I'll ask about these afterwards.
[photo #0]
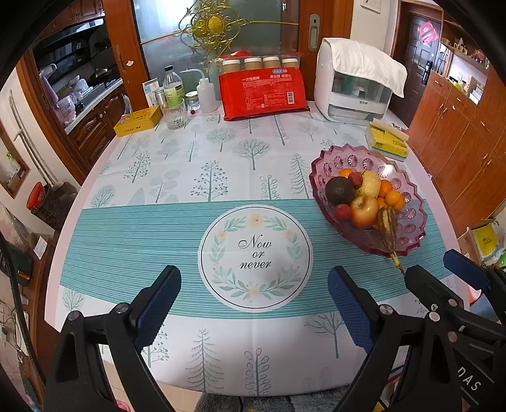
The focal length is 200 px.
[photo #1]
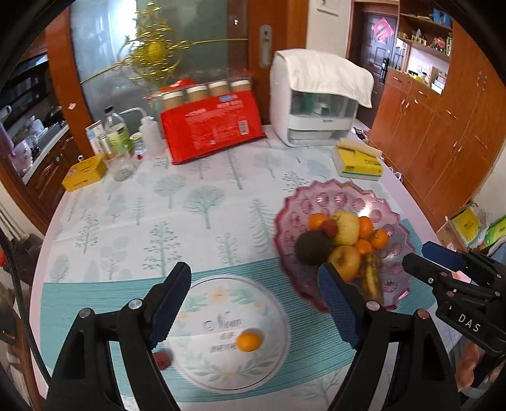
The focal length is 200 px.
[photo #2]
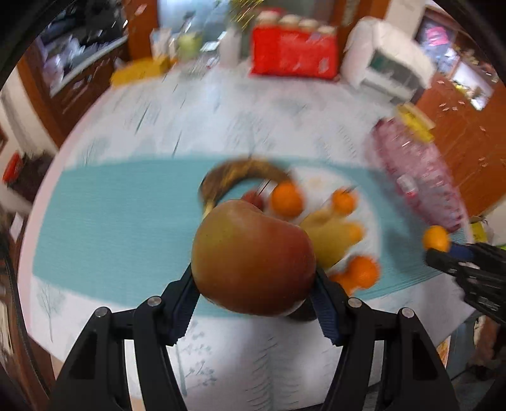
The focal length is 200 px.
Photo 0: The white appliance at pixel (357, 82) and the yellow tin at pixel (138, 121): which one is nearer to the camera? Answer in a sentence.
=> Comparing how far the white appliance at pixel (357, 82) and the yellow tin at pixel (138, 121) are from the camera, the nearer is the white appliance.
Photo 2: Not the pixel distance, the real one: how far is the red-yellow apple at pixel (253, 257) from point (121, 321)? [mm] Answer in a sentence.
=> distance from the red-yellow apple at pixel (253, 257) to point (121, 321) is roughly 67 mm
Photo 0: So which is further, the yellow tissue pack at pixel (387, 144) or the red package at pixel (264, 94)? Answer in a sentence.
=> Of the yellow tissue pack at pixel (387, 144) and the red package at pixel (264, 94), the one farther from the camera is the red package.
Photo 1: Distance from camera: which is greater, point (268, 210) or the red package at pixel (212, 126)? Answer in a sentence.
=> Of point (268, 210) and the red package at pixel (212, 126), the one farther from the camera is the red package at pixel (212, 126).
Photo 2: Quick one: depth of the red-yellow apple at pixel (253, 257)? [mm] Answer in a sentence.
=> Relative to the camera, the red-yellow apple at pixel (253, 257) sits at a depth of 78 mm.
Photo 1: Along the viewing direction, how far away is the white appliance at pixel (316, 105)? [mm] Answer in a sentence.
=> The distance between the lens and the white appliance at pixel (316, 105) is 459 mm.
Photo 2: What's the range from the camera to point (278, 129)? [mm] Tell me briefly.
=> Point (278, 129) lies at roughly 334 mm from the camera.
